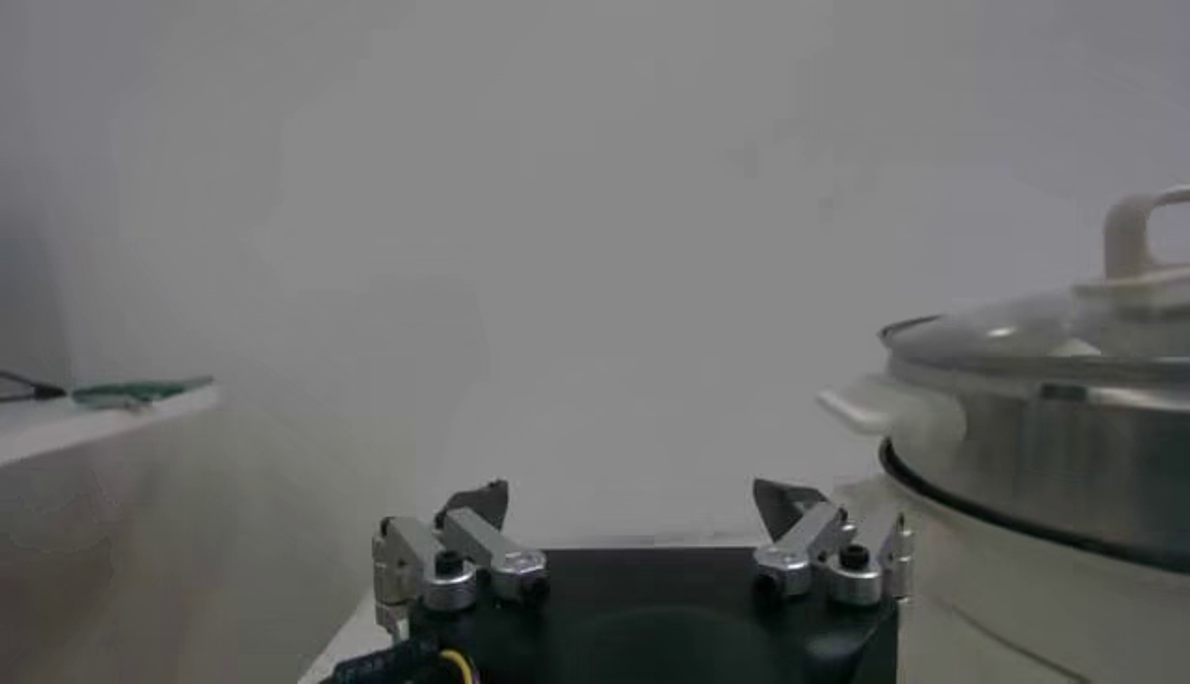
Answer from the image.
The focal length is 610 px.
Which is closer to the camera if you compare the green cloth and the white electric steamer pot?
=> The white electric steamer pot
